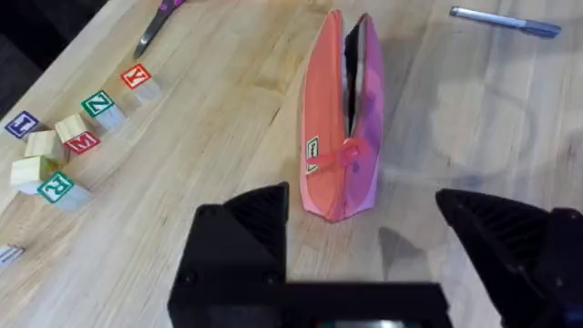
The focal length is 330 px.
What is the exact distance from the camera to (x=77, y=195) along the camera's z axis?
36.0cm

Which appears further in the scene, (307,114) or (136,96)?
(136,96)

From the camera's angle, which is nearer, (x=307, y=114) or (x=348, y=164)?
(x=348, y=164)

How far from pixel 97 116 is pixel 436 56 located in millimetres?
431

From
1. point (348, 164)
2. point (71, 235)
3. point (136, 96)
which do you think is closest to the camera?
point (348, 164)

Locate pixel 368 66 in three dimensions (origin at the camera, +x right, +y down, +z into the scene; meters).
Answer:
(0.081, -0.104, 0.337)

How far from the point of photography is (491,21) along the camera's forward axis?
0.463 m

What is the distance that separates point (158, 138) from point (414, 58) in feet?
1.137

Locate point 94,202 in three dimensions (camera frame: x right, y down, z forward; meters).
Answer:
(-0.217, 0.039, 0.371)

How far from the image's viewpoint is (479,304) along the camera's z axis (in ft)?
1.051

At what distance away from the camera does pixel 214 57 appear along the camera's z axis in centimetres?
45.0

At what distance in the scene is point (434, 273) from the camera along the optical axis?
1.092 feet

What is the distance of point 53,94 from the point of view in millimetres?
433

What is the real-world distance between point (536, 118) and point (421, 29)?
18.6cm

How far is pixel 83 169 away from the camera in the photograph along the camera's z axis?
38.8 cm

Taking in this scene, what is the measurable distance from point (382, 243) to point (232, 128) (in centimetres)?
21.7

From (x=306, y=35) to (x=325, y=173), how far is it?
0.243 meters

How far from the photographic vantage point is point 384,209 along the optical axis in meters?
0.360

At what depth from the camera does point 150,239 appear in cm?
35.3

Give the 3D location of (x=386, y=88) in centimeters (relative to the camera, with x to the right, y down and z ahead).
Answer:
(12.5, -10.1, 42.4)

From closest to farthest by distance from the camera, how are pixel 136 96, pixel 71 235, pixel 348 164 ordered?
pixel 348 164 → pixel 71 235 → pixel 136 96

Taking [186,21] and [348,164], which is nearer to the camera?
[348,164]

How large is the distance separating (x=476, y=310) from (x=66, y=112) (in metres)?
0.516
